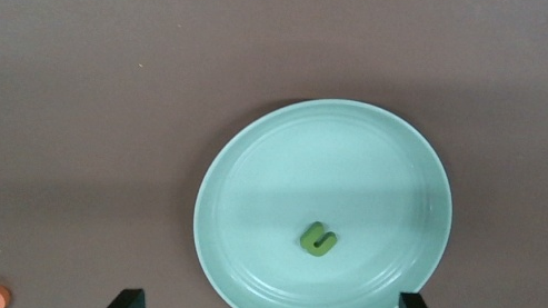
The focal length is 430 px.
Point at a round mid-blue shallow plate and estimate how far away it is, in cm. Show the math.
Position in the image: (341, 165)
Edge pixels: (195, 217), (450, 217)
Span in pixels = 450 − 195 = 255 px
Real span ≈ 19.6 cm
Distance from the camera = focal length × real span / span in pixels = 430 × 19.6 / 255 = 33.1 cm
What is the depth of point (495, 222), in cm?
36.9
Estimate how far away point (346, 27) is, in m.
0.31
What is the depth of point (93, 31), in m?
0.30
